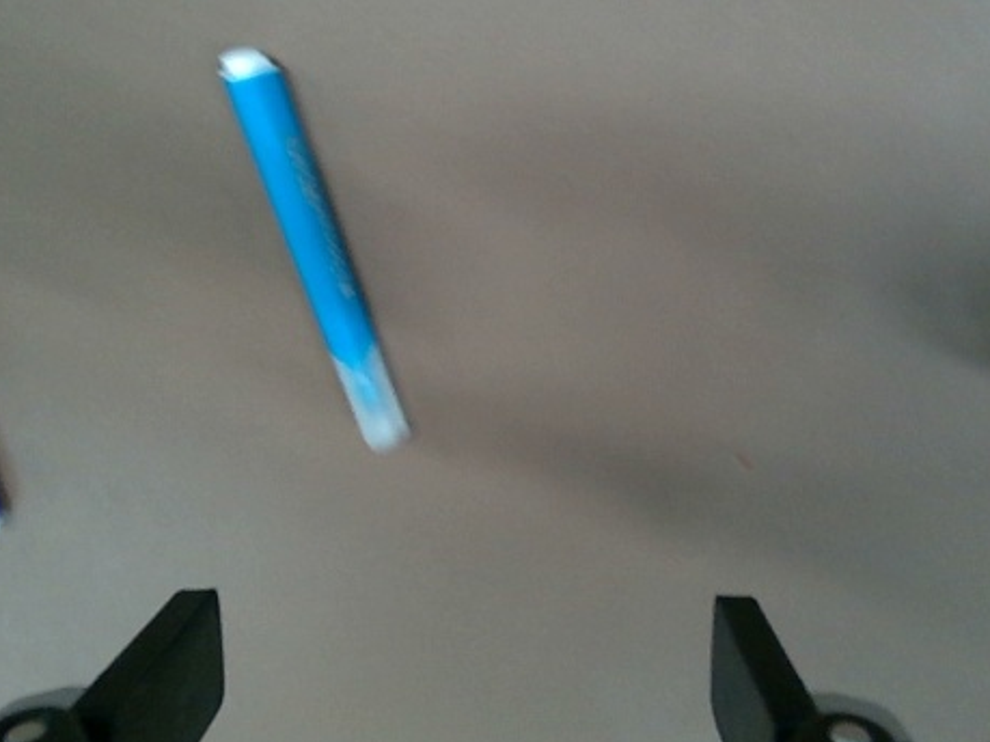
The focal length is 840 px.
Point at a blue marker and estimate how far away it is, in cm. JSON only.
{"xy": [255, 83], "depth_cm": 23.8}
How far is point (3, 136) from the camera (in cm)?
26.3
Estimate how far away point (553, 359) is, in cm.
27.6
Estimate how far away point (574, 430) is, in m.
0.287
